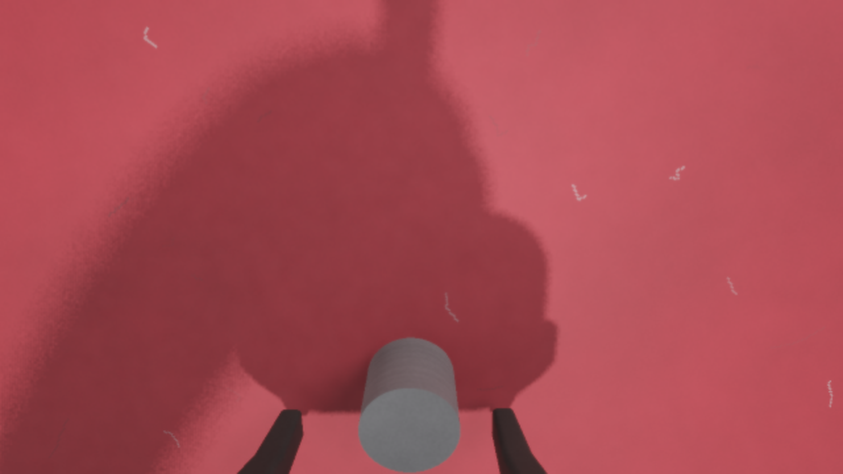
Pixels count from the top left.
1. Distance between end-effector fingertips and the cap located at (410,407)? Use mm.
around 28 mm
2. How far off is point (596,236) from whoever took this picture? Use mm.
around 142 mm
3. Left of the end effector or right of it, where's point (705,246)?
right
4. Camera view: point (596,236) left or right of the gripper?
right
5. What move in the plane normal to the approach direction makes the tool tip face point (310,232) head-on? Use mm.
25 mm left / 62 mm up
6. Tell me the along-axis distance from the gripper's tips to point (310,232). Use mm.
around 6 mm
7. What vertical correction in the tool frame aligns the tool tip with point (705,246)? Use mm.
58 mm up
